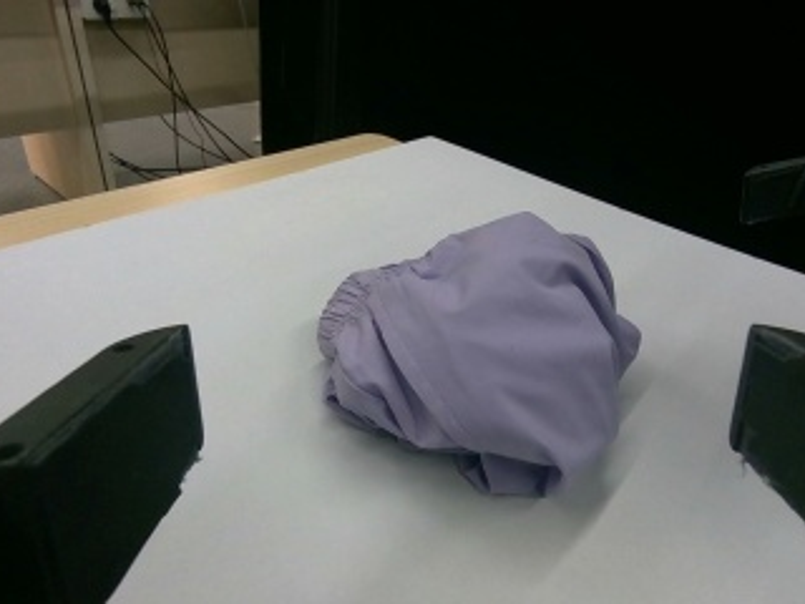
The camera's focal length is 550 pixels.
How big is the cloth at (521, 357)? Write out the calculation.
Actual size ≈ 15.0 cm
Edges: (356, 273), (618, 407)
Size in the image = √((618 - 356)² + (407 - 273)²) = 294 px
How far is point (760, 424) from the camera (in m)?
0.08
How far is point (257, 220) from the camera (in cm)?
45.0
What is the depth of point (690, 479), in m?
0.27
